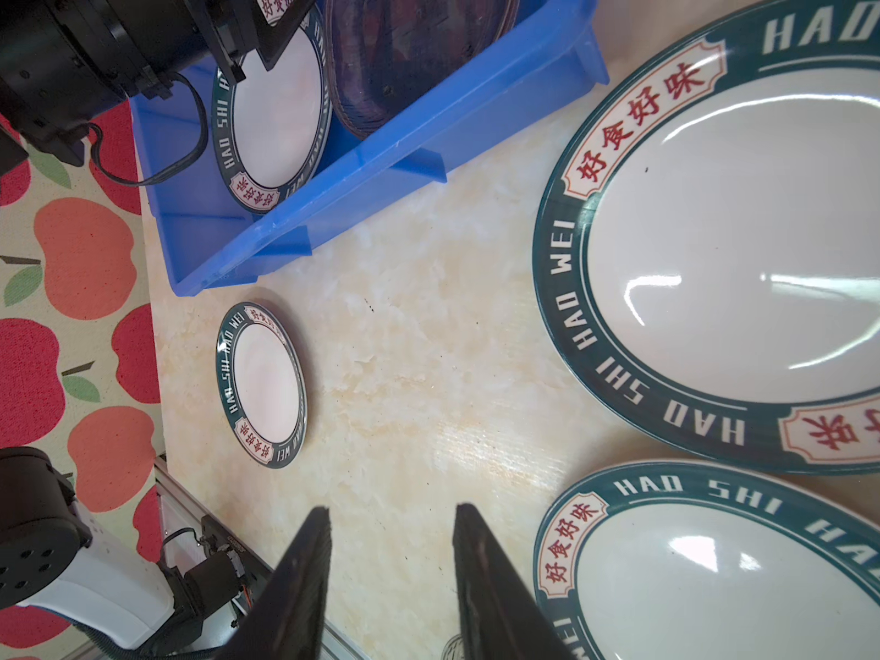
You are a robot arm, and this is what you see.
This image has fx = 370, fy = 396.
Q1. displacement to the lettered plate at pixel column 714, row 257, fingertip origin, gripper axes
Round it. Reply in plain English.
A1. Along the gripper's own axes, the lettered plate at pixel column 714, row 257 is offset from the fingertips by 15cm right, 3cm up and 10cm forward.

